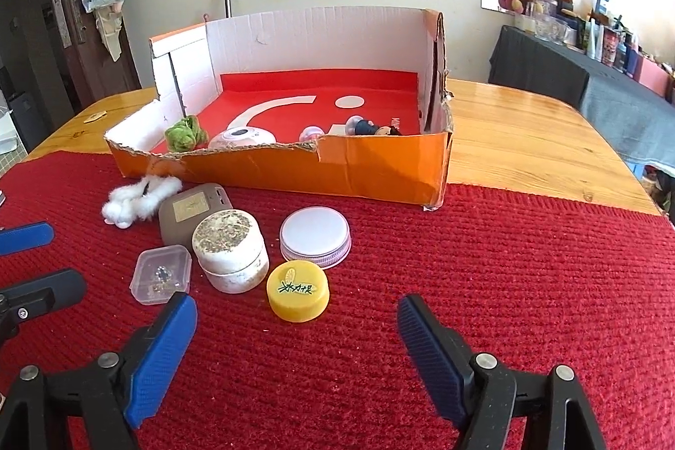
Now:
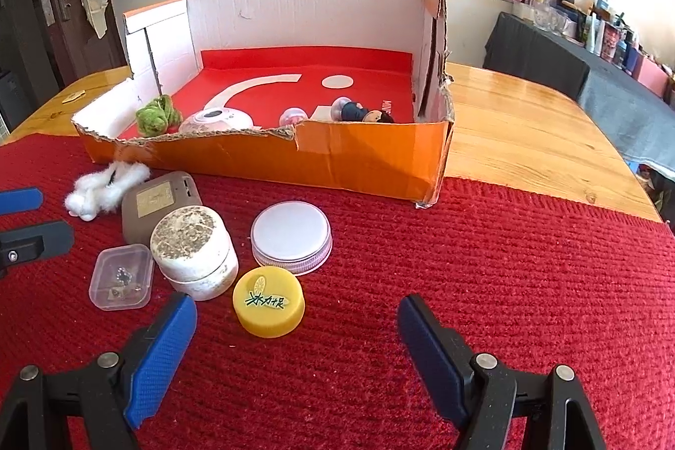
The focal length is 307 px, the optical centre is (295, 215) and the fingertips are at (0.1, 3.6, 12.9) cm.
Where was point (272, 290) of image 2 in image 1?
[301, 279]
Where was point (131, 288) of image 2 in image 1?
[170, 284]
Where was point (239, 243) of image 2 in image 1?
[268, 244]
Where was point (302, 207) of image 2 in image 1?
[323, 211]
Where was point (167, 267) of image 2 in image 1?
[208, 261]
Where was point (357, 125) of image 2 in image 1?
[370, 138]
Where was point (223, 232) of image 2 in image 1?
[258, 231]
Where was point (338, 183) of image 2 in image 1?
[354, 190]
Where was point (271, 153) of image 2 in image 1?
[295, 165]
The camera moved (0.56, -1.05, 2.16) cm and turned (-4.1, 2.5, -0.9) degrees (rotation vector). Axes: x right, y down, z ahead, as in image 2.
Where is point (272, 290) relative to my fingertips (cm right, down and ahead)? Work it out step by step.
Match in image 1: (301, 279)
Lens distortion: small
Corrected for the turn = (301, 279) rotated by (4.1, -2.5, 0.9) degrees = (287, 256)
Shift in y = 256 - 290 = -34 px
Pixels from centre = 256 - 215 = 41 px
Depth = (focal length × move down - pixels from centre × move ahead) / shift = (307 × (-1.05) - 41 × 2.16) / (-34) = (-322.35 - 88.56) / (-34) = -410.91 / (-34) = 12.1 cm
Right of the camera = (x - centre x) × depth / focal length = (272 - 295) × 12.1 / 307 = -0.9 cm
Down from the camera = (y - centre y) × depth / focal length = (290 - 215) × 12.1 / 307 = 3.0 cm
From the fingertips = (right, down, depth) - fingertips = (-0.9, 3.0, 12.1) - (0.1, 3.6, 12.9) = (-1.0, -0.6, -0.8) cm
If I closed now, would that point be between the fingertips? yes
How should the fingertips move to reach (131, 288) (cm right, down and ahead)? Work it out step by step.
Match in image 1: (170, 284)
Lens distortion: too large to triangulate
Estimated depth ≈ 12.9 cm
Right of the camera ≈ -7.8 cm
Down from the camera ≈ 3.5 cm
From the fingertips = (right, down, depth) - fingertips = (-7.8, 3.5, 12.9) - (0.1, 3.6, 12.9) = (-7.9, -0.1, 0.0) cm
If I closed now, would that point be between the fingertips? no
